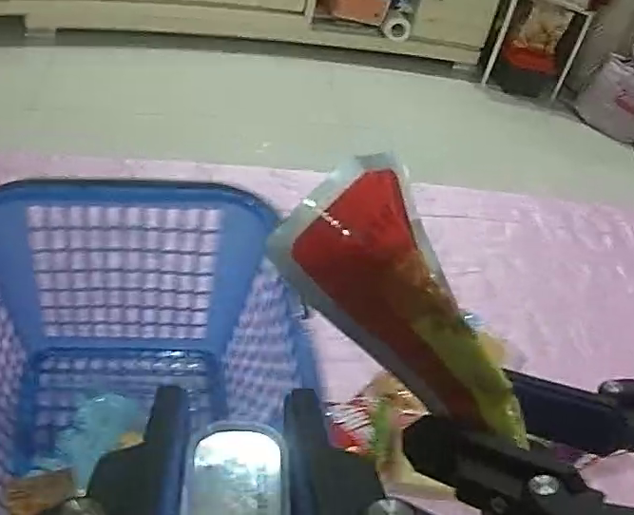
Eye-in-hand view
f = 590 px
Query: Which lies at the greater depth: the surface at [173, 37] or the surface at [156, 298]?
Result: The surface at [173, 37] is further away.
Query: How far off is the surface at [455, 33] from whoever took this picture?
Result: The camera is 171.0 cm from the surface at [455, 33].
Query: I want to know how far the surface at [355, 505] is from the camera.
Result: 8.2 cm or so.
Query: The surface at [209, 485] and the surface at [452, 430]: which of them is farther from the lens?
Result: Looks like the surface at [452, 430].
